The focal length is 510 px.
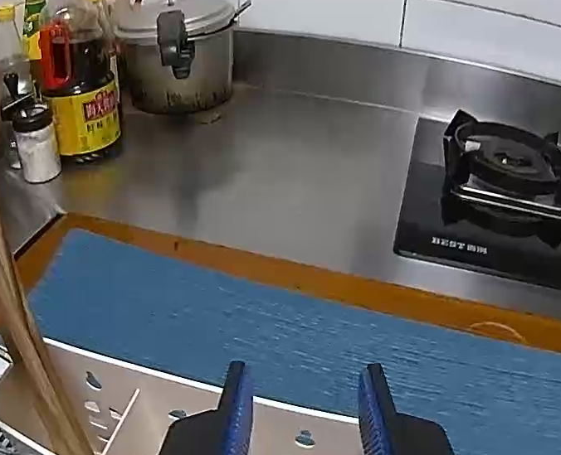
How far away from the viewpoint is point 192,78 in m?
0.845

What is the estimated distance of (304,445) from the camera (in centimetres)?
24.3

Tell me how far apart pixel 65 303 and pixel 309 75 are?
2.239 feet

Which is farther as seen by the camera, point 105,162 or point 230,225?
point 105,162

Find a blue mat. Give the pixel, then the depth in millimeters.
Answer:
[383, 350], 428 millimeters

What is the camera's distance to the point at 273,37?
957 millimetres

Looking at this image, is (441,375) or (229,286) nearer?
(441,375)

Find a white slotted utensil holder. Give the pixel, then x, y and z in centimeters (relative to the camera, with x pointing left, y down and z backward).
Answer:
(126,407), at (8.7, 10.0, -26.6)

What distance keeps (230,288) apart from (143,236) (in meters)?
0.165

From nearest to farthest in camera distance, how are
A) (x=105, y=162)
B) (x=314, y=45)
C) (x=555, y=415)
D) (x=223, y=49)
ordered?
(x=555, y=415) < (x=105, y=162) < (x=223, y=49) < (x=314, y=45)

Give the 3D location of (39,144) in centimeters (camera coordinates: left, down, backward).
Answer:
(35.0, -12.3, -67.9)

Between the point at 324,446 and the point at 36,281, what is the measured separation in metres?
0.404

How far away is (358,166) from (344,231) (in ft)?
0.557

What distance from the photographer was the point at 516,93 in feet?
2.818

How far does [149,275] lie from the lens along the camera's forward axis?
1.635 ft

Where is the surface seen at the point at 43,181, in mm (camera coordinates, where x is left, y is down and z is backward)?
(357, -72, -711)

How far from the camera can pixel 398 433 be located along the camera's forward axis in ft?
0.307

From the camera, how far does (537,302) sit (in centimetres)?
53.0

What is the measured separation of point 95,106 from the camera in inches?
28.09

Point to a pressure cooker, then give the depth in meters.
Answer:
(181, 60), 0.705 meters
